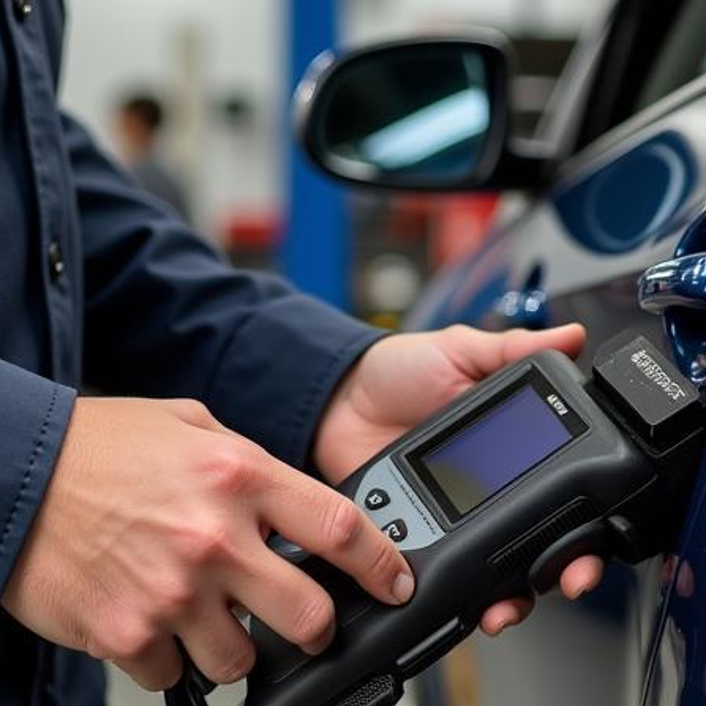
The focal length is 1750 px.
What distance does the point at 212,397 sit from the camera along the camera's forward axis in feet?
4.13

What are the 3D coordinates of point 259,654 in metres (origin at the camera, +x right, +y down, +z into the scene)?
(-0.05, 0.16, 0.90)

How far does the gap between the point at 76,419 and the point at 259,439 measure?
15.1 inches

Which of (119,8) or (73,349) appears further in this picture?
(119,8)

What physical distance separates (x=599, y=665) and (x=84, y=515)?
441 millimetres

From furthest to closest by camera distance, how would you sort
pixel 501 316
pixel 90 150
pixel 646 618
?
pixel 501 316 > pixel 90 150 > pixel 646 618

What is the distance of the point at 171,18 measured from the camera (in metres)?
15.2

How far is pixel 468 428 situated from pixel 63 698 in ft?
1.13

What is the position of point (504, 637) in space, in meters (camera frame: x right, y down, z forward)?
(0.13, 0.25, 1.54)

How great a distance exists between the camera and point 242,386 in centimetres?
125

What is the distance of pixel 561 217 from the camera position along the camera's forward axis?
158 centimetres

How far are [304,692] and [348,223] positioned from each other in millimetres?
3662

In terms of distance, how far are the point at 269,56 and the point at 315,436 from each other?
564 inches

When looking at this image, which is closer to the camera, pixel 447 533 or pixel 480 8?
pixel 447 533

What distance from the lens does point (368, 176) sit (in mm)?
1882

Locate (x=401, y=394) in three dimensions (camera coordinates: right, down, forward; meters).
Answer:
(0.03, 0.03, 1.19)

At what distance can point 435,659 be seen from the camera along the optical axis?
912 millimetres

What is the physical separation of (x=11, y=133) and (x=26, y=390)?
10.2 inches

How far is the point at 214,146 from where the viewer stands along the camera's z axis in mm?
15090

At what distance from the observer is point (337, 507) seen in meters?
0.85

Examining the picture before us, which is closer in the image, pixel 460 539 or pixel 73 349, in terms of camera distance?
pixel 460 539

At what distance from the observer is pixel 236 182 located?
1508 centimetres

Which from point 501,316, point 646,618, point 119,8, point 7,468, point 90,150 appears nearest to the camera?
point 7,468
